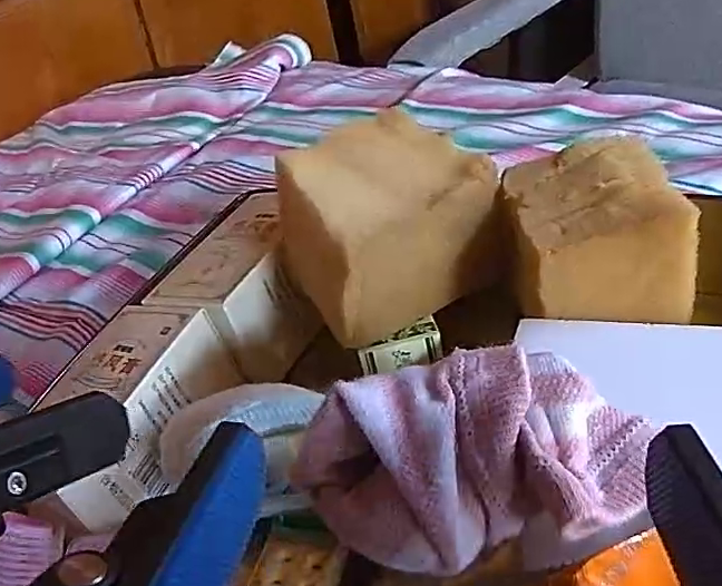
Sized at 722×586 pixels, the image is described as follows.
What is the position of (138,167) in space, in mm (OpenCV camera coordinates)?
(-188, -101, 547)

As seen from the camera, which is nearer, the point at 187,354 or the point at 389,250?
the point at 389,250

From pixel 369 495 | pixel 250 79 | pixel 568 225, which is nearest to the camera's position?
pixel 369 495

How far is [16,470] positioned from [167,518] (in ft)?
0.200

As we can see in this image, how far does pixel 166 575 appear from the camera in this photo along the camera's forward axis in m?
0.081

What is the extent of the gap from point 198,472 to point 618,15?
1003mm

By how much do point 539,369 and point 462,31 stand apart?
0.657m

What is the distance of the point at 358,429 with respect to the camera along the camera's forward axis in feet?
0.522

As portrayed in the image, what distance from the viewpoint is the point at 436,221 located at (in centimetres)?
23.7

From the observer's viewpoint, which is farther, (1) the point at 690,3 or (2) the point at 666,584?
(1) the point at 690,3

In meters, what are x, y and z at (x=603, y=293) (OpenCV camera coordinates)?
(0.079, 0.001, 0.215)

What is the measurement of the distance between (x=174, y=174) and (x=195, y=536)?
0.477m

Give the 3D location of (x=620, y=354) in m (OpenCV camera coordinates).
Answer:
(0.078, 0.020, 0.197)

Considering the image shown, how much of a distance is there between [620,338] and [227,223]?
201mm

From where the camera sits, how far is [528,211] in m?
0.234

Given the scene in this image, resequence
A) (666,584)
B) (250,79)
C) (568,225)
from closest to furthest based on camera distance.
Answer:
(666,584)
(568,225)
(250,79)

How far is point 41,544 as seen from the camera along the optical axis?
0.643ft

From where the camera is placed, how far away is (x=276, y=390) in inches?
8.11

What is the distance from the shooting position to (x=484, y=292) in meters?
0.266

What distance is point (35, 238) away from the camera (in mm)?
472

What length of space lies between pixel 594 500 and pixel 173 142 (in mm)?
536

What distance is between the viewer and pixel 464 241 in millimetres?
248

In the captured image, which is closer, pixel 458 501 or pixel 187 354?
pixel 458 501
